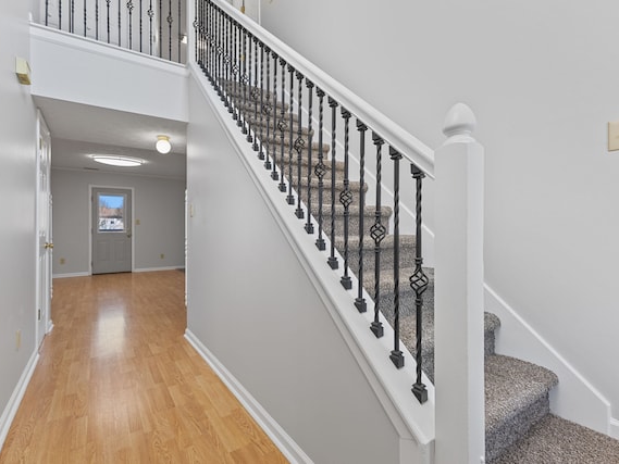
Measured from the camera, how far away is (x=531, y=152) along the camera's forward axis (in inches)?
61.6

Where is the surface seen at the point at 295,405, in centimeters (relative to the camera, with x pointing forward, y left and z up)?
(146, 7, -82)

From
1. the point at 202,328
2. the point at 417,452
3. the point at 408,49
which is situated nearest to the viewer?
the point at 417,452

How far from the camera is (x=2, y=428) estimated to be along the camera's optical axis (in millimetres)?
1540

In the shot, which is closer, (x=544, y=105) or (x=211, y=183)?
(x=544, y=105)

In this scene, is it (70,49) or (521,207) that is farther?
(70,49)

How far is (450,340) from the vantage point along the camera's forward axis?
908 mm

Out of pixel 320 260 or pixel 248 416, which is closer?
pixel 320 260

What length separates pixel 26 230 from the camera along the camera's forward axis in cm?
213

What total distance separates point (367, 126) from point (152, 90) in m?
2.47

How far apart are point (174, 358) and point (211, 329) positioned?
45 cm

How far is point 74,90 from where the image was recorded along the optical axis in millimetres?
2431

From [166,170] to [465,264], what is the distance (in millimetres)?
6715

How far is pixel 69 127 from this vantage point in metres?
3.11

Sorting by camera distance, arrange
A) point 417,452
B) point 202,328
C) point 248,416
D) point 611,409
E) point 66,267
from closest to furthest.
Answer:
point 417,452, point 611,409, point 248,416, point 202,328, point 66,267

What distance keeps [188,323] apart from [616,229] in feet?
10.1

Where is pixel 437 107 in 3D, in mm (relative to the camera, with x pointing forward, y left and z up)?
(1946, -783, 768)

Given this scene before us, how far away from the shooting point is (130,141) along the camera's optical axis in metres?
3.73

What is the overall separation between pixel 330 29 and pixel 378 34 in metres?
0.66

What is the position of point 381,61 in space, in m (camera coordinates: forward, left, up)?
(2.32, -0.52, 1.26)

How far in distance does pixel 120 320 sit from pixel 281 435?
9.38 feet

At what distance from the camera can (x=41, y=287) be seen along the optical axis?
2710 millimetres

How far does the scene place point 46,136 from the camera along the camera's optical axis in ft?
9.83
